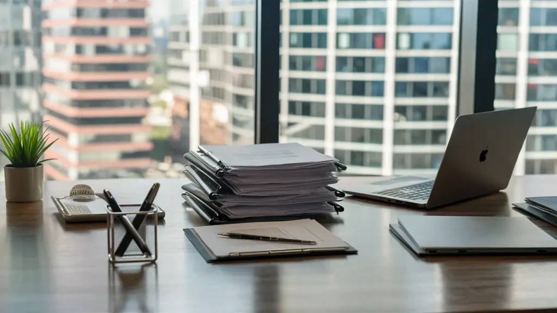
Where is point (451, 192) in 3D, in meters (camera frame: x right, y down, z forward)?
(0.40, 0.08, 1.52)

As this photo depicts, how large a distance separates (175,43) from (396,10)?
95 cm

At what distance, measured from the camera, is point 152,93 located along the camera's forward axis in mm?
2520

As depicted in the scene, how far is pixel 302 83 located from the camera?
2686 mm

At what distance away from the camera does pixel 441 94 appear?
2820 mm

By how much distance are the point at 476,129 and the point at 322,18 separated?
1.38m

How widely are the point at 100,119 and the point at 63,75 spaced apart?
0.69 feet

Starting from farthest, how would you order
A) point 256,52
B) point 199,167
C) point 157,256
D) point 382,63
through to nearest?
1. point 382,63
2. point 256,52
3. point 199,167
4. point 157,256

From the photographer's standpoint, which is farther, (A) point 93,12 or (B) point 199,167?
(A) point 93,12

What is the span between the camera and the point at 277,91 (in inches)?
84.3

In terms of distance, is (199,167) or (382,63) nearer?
(199,167)

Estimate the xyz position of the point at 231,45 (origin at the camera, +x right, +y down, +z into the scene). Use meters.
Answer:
(-0.18, -0.42, 2.48)

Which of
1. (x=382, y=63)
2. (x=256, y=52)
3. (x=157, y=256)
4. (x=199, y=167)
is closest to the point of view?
(x=157, y=256)

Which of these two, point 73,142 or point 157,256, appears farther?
point 73,142

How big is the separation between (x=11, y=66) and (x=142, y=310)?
70.9 inches

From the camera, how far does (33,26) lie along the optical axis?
7.86ft

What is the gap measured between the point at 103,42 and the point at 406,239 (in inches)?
65.0

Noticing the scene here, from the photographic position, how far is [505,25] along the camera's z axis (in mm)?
2779

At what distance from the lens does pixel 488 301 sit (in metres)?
0.91

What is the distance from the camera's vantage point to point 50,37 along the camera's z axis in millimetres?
2406

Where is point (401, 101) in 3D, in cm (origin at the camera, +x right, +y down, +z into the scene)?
(53, -24, 279)

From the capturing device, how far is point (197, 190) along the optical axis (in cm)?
145

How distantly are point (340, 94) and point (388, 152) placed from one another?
33 cm
